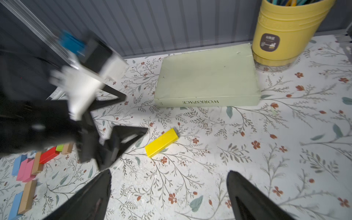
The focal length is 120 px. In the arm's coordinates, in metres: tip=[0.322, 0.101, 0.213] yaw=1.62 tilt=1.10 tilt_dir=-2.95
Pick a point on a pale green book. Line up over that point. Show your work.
Pale green book: at (207, 75)
Where the gripper would land: (197, 193)
Gap right in the image ~ 0.062 m
Gap up in the image ~ 0.255 m
Image right, in the arm's axes = (cos(yaw), sin(yaw)) = (cos(1.62), sin(1.62)) = (-0.049, 0.999)
Image up, in the arm's axes = (-sin(yaw), cos(yaw)) = (-0.999, -0.049)
Move = gap right * image right + gap up * image up = 0.062 * (-0.049, 0.999) + 0.255 * (-0.999, -0.049) = (-0.258, 0.049) m
New position = tip + move = (0.322, 0.101) + (-0.258, 0.049) = (0.064, 0.150) m
Length of the move = sqrt((-0.258)**2 + 0.049**2) = 0.263 m
Lined up already (within 0.02 m)? 0.263 >= 0.02, so no
